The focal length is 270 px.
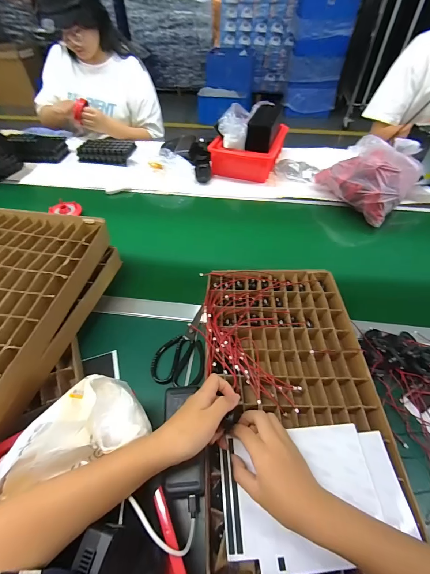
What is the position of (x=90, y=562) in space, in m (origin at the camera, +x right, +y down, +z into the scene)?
(-0.117, 0.259, 0.258)

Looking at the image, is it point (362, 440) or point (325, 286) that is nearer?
point (362, 440)

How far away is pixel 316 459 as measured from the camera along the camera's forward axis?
0.35 meters

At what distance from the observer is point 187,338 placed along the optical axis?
0.50 m

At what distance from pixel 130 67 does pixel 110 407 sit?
127.2 centimetres

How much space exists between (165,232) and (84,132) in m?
0.65

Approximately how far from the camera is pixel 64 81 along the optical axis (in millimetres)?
1146

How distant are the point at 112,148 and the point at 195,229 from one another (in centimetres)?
39.6

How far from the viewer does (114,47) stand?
1.04 meters

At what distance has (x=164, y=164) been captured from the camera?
0.91 metres

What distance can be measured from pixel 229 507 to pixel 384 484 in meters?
0.19

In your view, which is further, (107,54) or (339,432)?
(107,54)

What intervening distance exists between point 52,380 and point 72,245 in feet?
0.74

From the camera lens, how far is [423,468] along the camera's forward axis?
385mm

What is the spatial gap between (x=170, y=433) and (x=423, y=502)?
35.9cm

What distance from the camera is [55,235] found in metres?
0.50

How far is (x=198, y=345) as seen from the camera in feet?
1.63

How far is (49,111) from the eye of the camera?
1.12 m

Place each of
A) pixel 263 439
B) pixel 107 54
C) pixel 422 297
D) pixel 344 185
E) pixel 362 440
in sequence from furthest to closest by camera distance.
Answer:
pixel 422 297 > pixel 107 54 > pixel 344 185 > pixel 362 440 > pixel 263 439

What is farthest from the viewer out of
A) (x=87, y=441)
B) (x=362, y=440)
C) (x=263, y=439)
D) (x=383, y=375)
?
(x=383, y=375)

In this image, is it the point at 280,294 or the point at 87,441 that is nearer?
the point at 87,441

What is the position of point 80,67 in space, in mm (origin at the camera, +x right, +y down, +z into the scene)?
(-543, -884, 1104)

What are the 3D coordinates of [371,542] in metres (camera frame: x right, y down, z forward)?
(0.154, 0.252, 0.271)
